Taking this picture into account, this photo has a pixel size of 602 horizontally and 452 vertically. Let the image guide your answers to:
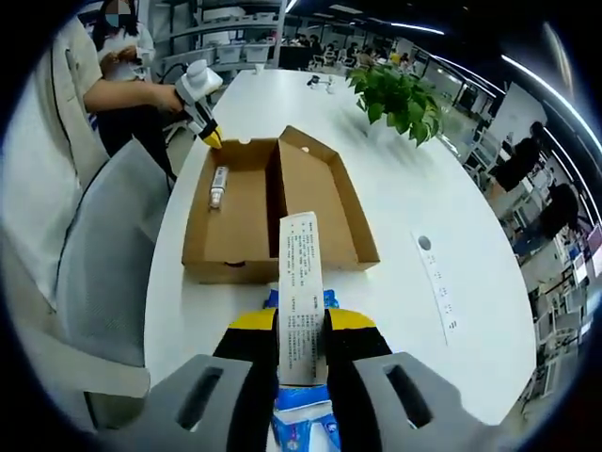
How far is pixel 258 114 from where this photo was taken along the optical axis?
0.676 metres

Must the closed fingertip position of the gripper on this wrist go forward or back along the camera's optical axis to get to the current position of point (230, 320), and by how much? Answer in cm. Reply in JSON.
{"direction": "forward", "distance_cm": 14.1}

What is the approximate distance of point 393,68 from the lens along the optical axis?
1.516 feet

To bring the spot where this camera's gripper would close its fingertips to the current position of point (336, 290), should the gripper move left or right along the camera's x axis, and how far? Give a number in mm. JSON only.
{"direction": "right", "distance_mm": 48}

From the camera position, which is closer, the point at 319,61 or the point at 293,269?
the point at 293,269

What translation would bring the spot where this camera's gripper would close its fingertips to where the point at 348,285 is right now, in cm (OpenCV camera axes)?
(7.1, 5.6, 20.3)

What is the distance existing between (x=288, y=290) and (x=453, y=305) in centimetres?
43.2

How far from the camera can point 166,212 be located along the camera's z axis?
36.5 cm

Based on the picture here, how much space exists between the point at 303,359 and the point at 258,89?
114.4 cm

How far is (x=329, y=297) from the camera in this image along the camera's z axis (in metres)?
0.276

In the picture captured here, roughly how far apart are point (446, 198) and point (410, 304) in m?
0.431

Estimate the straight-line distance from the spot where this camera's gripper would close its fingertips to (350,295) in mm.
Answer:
218

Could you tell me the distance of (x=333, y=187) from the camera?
43.9cm

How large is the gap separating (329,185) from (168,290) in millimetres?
392

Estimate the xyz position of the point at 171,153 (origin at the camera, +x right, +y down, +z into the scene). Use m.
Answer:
(-1.316, -0.693, 1.604)

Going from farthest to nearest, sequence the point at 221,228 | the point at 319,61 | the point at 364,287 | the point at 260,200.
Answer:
the point at 319,61, the point at 260,200, the point at 221,228, the point at 364,287

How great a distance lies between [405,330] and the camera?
0.286m

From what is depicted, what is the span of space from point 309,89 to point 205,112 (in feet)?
2.822

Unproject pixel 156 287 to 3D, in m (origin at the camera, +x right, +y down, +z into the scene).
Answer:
(-0.259, 0.117, 0.270)

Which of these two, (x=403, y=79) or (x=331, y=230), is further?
(x=403, y=79)

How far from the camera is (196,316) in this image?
26.0 cm

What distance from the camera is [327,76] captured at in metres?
1.283

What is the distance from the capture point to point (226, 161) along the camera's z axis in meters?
0.431

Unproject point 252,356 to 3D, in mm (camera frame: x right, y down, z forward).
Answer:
(-20, 54, 65)

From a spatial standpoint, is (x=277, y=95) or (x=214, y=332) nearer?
(x=214, y=332)

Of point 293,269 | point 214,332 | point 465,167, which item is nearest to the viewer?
point 293,269

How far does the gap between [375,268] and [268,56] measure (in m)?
2.516
